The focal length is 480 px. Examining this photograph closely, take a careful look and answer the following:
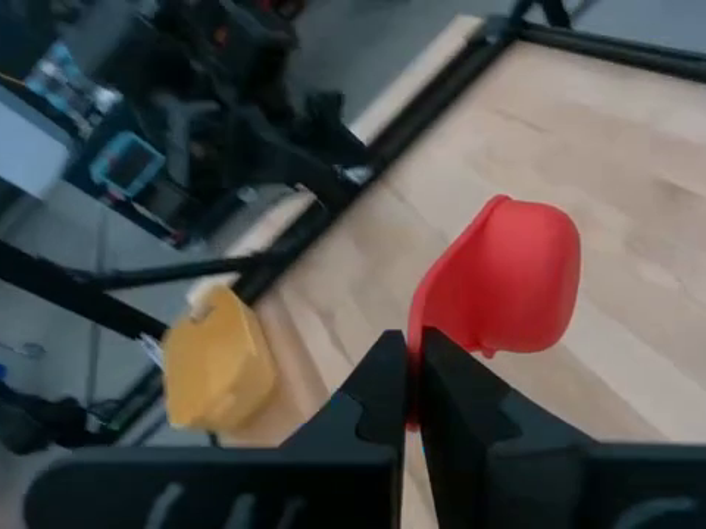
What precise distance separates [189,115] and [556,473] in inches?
12.81

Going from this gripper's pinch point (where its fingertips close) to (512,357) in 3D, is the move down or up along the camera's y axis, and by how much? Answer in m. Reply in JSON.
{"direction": "down", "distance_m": 0.072}

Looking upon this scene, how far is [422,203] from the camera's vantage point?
660 millimetres

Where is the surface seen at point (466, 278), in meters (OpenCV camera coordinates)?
(0.034, 0.004, 0.144)

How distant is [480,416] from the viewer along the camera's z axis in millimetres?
65

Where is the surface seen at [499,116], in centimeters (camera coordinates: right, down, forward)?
(20.2, -20.3, 65.5)

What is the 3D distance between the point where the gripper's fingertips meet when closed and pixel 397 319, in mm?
476

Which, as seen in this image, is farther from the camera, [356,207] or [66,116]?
[66,116]

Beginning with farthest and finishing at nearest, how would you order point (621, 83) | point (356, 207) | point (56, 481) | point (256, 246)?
point (256, 246)
point (356, 207)
point (621, 83)
point (56, 481)

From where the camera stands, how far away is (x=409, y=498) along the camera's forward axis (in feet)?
1.489

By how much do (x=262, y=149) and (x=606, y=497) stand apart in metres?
0.330

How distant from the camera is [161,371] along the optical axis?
820mm

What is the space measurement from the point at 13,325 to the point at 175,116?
4.357 metres

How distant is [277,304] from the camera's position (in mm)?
746

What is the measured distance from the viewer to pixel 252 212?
2735mm

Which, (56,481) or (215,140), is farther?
(215,140)

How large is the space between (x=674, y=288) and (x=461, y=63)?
0.490 metres

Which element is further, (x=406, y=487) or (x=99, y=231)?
(x=99, y=231)

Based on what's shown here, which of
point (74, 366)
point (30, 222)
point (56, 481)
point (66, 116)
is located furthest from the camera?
point (30, 222)

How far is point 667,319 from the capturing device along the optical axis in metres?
0.398

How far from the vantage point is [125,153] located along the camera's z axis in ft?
7.838

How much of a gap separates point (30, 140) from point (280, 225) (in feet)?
14.949

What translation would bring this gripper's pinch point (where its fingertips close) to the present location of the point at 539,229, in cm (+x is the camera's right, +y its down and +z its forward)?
(4.8, -3.0, 4.3)

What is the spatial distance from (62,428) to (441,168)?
727 millimetres

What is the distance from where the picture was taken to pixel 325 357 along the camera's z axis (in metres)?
0.621

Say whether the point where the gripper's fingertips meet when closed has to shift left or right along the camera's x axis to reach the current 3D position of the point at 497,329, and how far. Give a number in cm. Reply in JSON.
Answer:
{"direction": "right", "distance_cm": 3.7}

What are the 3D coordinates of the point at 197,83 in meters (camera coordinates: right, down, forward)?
(-0.120, -0.140, 0.368)
